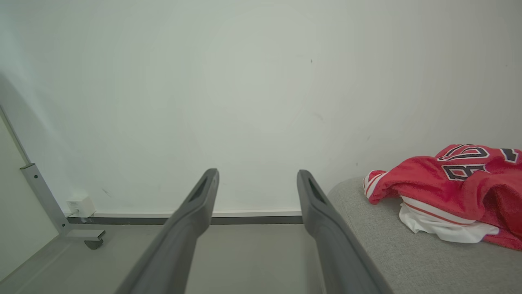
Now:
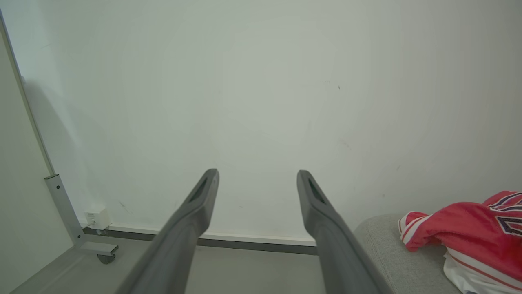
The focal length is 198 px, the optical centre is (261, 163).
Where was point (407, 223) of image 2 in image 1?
[369, 180]
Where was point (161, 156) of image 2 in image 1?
[140, 139]
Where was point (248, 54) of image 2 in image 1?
[221, 29]
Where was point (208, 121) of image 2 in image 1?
[185, 100]
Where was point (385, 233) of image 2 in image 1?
[353, 192]
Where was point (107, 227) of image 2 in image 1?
[92, 214]
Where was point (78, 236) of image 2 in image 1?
[63, 224]
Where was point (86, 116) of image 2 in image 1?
[57, 102]
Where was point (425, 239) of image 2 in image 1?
[384, 191]
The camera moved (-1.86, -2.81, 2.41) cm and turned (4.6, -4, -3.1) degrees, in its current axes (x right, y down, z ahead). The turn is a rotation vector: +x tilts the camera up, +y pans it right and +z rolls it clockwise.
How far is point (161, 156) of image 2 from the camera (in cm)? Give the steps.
In image 1: (140, 139)
Lens distortion: small
Corrected for the turn = (140, 139) rotated by (-4.6, 4, 3.1) degrees = (160, 150)
Shift in y = 150 - 156 = -6 px, too small to triangulate
Depth ≈ 73.0 cm
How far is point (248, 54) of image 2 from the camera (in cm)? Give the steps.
In image 1: (221, 29)
Lens distortion: small
Corrected for the turn = (221, 29) rotated by (-4.6, 4, 3.1) degrees = (243, 51)
Shift in x = 243 - 248 = -5 px, too small to triangulate
Depth ≈ 56.2 cm
